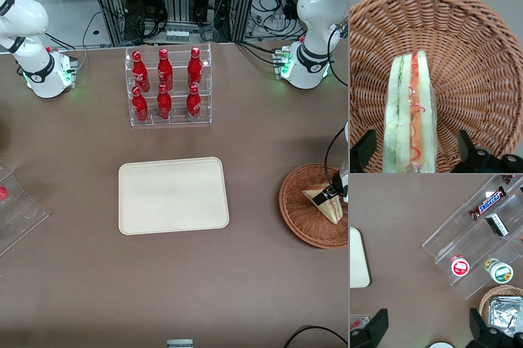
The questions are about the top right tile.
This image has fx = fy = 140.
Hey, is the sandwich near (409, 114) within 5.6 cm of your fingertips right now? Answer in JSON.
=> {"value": true}
